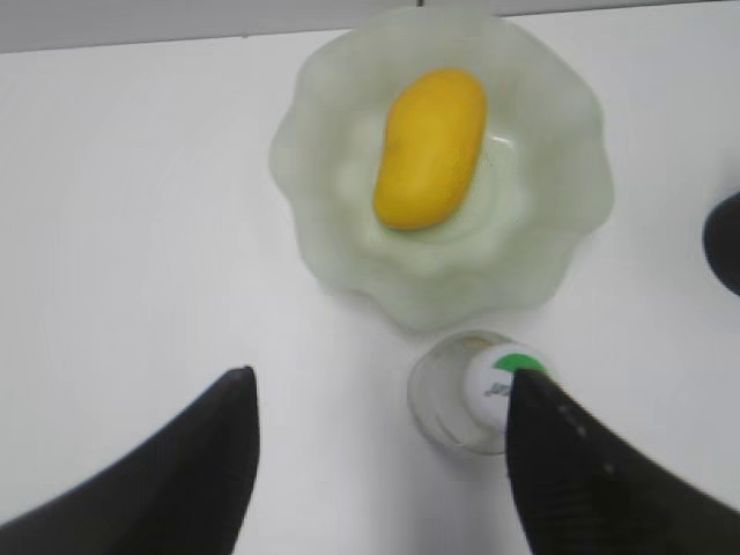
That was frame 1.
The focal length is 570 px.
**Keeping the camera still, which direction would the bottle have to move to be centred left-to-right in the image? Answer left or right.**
Left

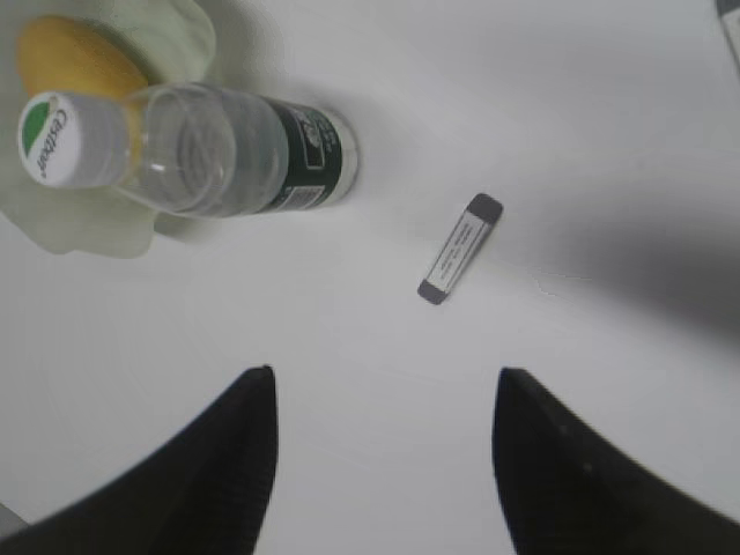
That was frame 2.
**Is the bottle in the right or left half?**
Left

